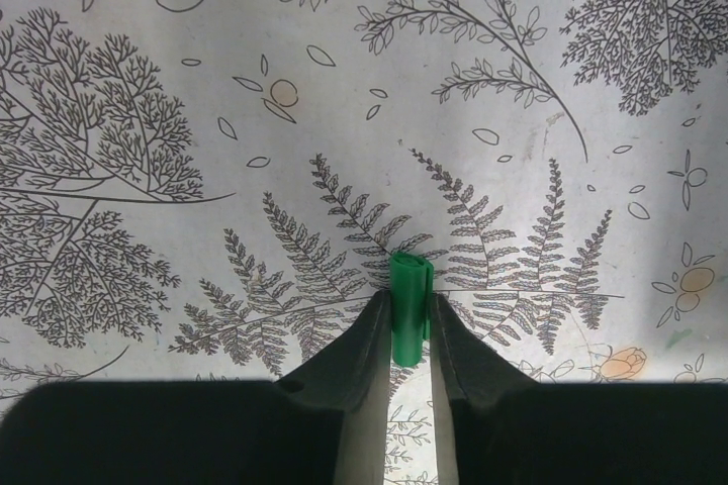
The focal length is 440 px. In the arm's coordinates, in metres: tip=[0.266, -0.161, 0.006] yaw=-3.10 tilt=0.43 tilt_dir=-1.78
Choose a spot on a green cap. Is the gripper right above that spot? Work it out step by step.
Green cap: pixel (412, 270)
Going straight down, the gripper lands at: (412, 301)
Offset right in the image ≈ 0.000 m
Offset up in the image ≈ 0.015 m
Image right, in the arm's axes = (cos(yaw), sin(yaw)) = (cos(-3.10), sin(-3.10)) = (-0.999, -0.042)
Image up, in the arm's axes = (-sin(yaw), cos(yaw)) = (0.042, -0.999)
Move = offset right × image right + offset up × image up = 0.000 × (-0.999, -0.042) + 0.015 × (0.042, -0.999) = (0.001, -0.015) m
Goal = tip + move = (0.266, -0.161) + (0.001, -0.015) = (0.267, -0.176) m
Distance to move = √(0.001² + (-0.015)²) = 0.015 m
Lined up (within 0.02 m)? 0.015 < 0.02, so yes
